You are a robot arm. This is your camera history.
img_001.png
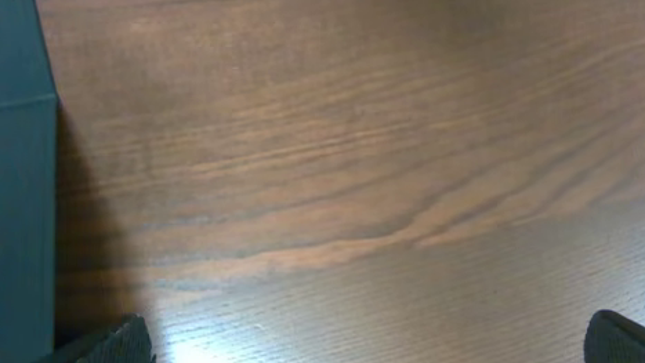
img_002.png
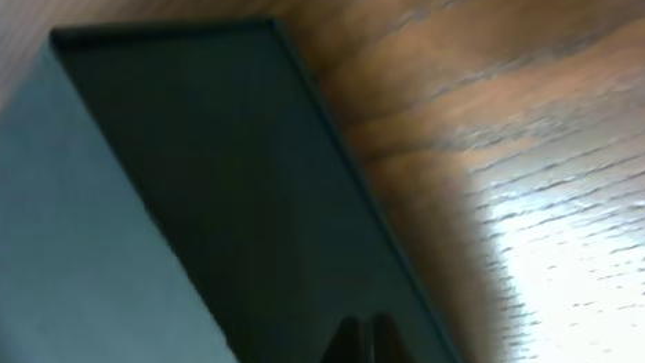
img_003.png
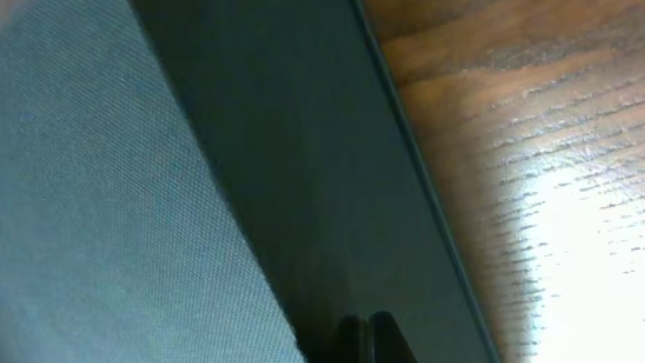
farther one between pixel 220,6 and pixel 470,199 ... pixel 470,199
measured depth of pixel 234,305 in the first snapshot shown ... 31 cm
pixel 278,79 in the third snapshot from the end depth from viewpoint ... 32 cm
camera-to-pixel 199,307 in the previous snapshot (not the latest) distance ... 11 cm
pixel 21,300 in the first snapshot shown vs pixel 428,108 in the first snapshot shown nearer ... pixel 21,300 in the first snapshot shown
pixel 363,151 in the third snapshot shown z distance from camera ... 13 cm
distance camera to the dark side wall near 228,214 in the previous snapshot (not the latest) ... 13 cm
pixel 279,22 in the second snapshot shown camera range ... 17 cm
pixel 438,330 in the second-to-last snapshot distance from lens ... 17 cm
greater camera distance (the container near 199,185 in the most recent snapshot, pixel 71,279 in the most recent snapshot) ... pixel 71,279 in the most recent snapshot
